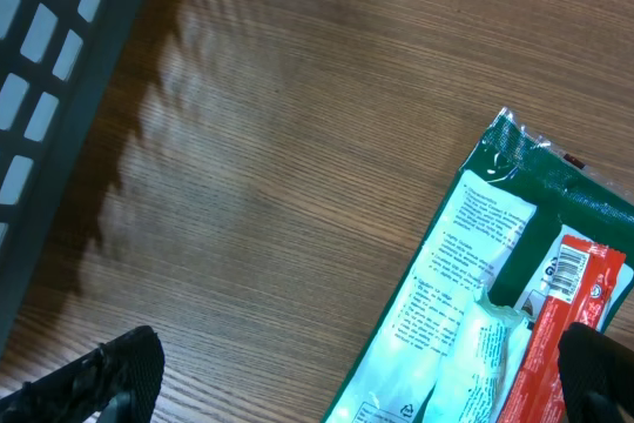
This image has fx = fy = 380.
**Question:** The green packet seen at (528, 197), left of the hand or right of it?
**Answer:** Measured against the claw, the green packet seen at (528, 197) lies right.

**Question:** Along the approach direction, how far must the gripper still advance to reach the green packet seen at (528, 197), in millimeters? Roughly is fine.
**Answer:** The green packet seen at (528, 197) lies ahead of the gripper tips, along the gripper axis, by 154 mm.

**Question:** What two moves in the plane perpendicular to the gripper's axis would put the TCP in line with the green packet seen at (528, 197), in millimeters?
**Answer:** The sideways and vertical offset from the gripper's axis to the green packet seen at (528, 197) is 107 mm to the right and 26 mm down.

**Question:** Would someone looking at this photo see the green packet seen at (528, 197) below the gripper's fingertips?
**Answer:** No.

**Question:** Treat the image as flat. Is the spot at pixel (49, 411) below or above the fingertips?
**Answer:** The spot at pixel (49, 411) appears below the fingertips in the image.

